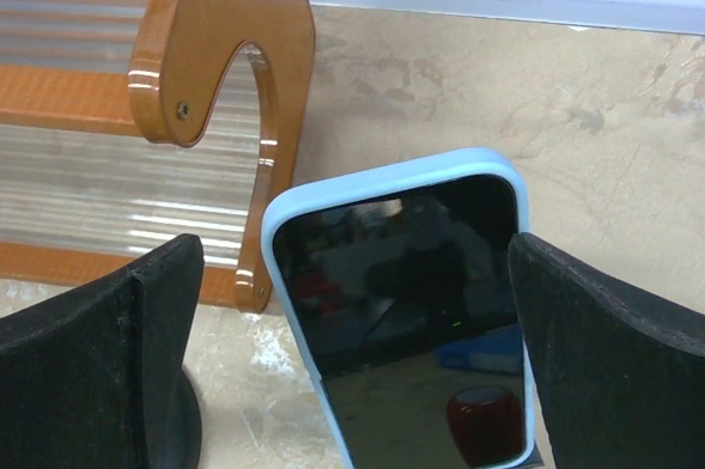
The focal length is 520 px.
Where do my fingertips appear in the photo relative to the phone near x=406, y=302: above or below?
The fingertips appear above the phone near x=406, y=302 in the photo.

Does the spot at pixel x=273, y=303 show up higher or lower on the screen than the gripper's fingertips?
In the image, the spot at pixel x=273, y=303 appears lower than the gripper's fingertips.

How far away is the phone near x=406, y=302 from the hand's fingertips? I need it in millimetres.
I estimate 25 mm.

